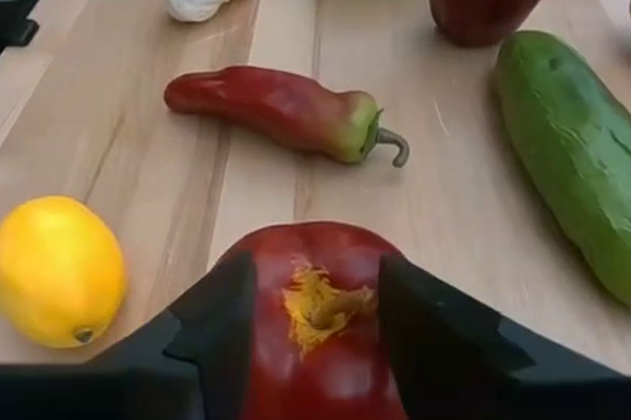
**Compute the x-y correction (end-effector frame, no approach) needed to point the gripper at the stem @ column 326, row 308. I need it in cm. Just the number. Count right and up as positive.**
[+0.1, -1.1]

